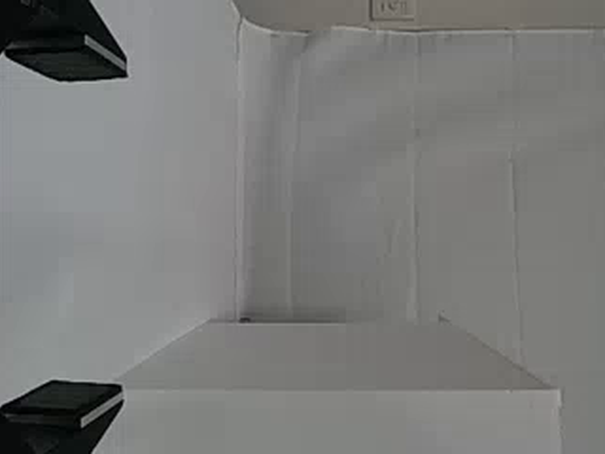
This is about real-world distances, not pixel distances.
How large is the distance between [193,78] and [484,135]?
66.1 centimetres

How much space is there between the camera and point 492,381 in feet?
1.197

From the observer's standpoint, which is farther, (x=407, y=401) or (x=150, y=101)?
(x=150, y=101)

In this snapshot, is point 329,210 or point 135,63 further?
point 329,210

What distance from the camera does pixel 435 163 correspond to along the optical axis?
93.5 cm

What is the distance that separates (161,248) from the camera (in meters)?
0.516

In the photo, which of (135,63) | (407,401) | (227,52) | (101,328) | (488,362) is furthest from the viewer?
(227,52)

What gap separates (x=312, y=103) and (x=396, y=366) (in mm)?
702

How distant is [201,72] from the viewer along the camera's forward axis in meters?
0.685

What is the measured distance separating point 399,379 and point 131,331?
280 mm

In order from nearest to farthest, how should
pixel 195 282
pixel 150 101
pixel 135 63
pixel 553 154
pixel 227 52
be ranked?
pixel 135 63, pixel 150 101, pixel 195 282, pixel 227 52, pixel 553 154

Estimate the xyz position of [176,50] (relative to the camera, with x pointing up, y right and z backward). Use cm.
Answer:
(25.0, -17.7, -58.5)

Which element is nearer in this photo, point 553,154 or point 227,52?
point 227,52

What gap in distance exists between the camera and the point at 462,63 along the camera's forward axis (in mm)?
950

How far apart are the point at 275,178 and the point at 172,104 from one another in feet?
1.332

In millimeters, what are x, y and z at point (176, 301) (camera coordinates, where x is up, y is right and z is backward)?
(-101, -169, -557)

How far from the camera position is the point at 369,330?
0.593 metres

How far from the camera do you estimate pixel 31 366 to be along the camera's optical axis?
0.295 m

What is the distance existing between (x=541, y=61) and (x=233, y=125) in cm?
73.9

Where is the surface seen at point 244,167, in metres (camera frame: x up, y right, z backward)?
(0.138, -0.132, -0.958)

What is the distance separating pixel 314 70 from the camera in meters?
0.971

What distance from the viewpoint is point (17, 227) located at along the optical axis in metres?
0.287

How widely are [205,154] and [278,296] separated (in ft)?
1.255
